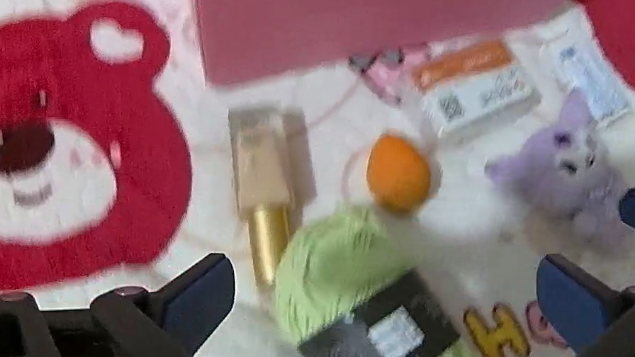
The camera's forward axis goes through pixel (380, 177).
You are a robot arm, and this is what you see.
(1) Compute the position of the gold bottle relative to the camera in centimeters. Axis convention: x right, y up, z forward.
Solution: (-6.6, -2.4, 30.0)
(2) Where would the purple plush be in the camera's coordinate system (x right, y up, z forward)? Give x, y, z in centimeters.
Solution: (12.4, -2.3, 33.7)
(3) Locate the green yarn ball in 3D relative to the camera. Output x, y, z in centimeters, where the axes are x right, y up, z forward.
Solution: (-0.6, -7.6, 23.9)
(4) In centimeters, what is the displacement from the camera's optical center to the orange sponge? Use the axes x right, y up, z forward.
Solution: (1.0, -1.2, 31.9)
(5) Using a camera-centered coordinate system with x right, y up, z forward, where is the white-and-orange packet, in centimeters?
Solution: (6.3, 3.4, 35.2)
